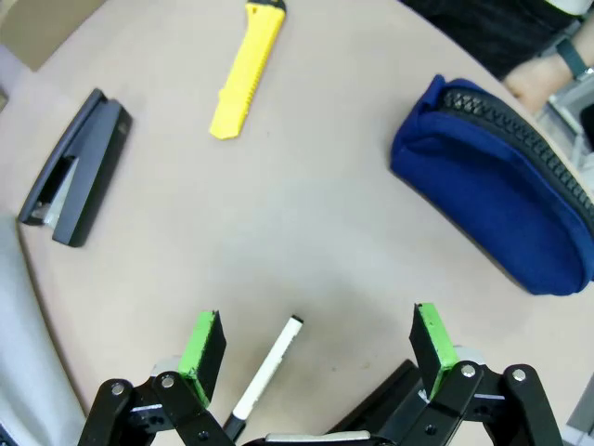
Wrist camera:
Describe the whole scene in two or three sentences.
A pale tabletop holds a dark stapler, a yellow utility knife, a blue zippered pouch and a white marker with a dark end. Two black gripper fingers with green pads reach in from the bottom edge. Part of a person's arm with a band at the wrist is visible at the upper right.
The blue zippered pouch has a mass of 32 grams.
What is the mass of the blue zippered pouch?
The blue zippered pouch has a mass of 32 grams.
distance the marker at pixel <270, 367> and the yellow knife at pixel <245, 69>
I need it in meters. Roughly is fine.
approximately 0.23 metres
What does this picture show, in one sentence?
It shows a robot-style gripper above a light table with some stationery items and a blue pouch on it.
